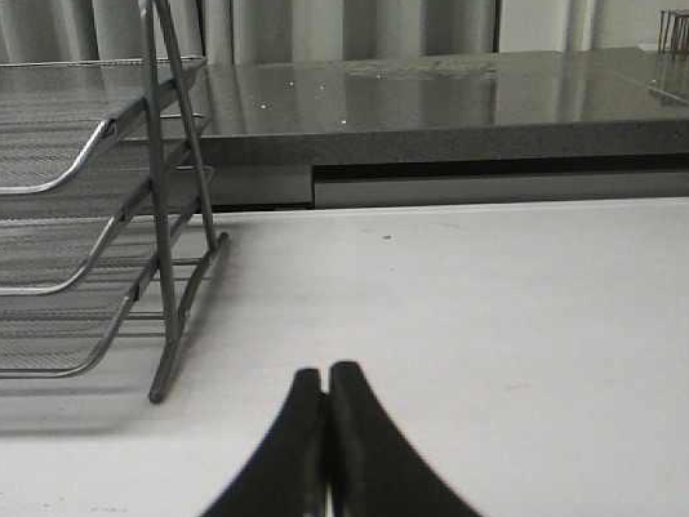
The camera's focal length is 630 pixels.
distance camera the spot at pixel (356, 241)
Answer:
67.0cm
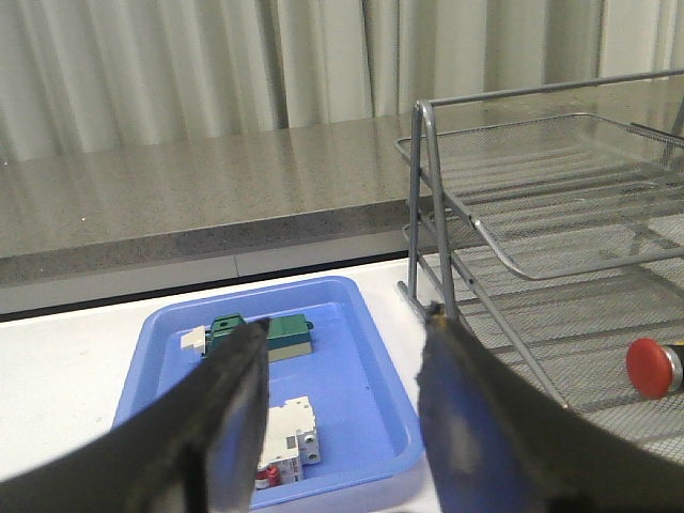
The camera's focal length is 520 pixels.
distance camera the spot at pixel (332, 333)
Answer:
61.2cm
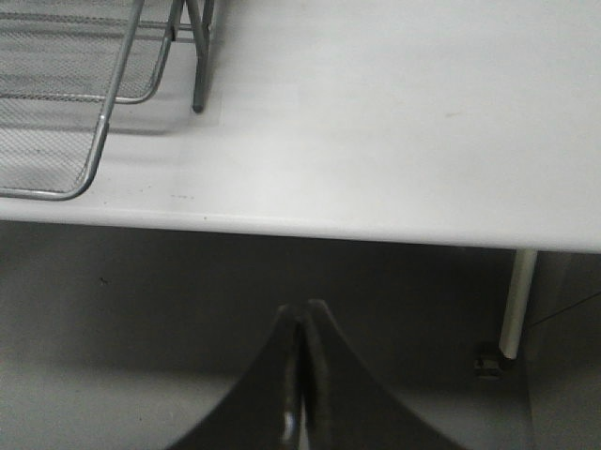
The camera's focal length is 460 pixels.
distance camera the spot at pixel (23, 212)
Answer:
40.9cm
